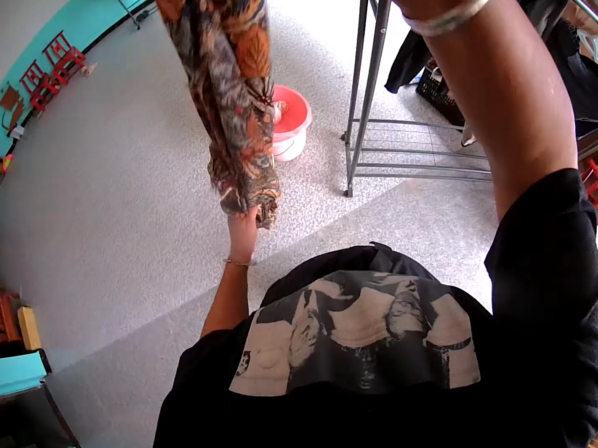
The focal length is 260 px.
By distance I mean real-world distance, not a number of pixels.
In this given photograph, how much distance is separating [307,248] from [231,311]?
1.013 m

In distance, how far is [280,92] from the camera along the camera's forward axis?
1323 mm

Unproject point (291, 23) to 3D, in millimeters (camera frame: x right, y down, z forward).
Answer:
(-74, -1853, 1857)

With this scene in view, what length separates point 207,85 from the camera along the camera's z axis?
0.191 m

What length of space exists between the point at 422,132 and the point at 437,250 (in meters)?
0.769

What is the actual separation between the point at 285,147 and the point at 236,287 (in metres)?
0.924

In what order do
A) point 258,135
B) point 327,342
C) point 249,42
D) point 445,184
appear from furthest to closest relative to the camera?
point 445,184 > point 258,135 > point 327,342 > point 249,42

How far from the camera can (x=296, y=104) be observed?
1262 mm

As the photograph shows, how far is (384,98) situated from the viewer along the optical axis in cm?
154.5

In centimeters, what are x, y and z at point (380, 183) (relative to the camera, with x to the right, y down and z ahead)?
(47.0, -23.8, 144.3)

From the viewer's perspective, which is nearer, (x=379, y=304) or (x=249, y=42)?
(x=249, y=42)

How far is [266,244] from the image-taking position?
1.438 meters

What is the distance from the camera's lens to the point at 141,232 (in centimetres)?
152.3

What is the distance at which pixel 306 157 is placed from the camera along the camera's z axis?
4.931ft

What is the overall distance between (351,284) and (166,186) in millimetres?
1664

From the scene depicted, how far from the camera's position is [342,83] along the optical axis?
5.327 feet

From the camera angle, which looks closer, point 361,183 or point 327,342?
point 327,342

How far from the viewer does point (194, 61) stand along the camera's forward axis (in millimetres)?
163

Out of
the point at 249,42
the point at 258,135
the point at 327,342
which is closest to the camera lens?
the point at 249,42

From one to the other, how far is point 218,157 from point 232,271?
213 millimetres

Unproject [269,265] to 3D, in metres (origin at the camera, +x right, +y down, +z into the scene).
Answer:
(-0.163, 0.229, 1.428)

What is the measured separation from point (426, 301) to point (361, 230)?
3.972 ft
